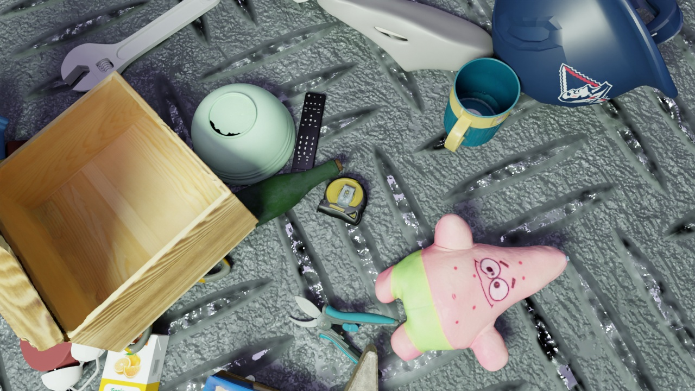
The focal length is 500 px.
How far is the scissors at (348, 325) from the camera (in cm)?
62.9
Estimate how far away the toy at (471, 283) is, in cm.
60.7
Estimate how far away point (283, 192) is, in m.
0.648
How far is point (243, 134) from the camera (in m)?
0.655
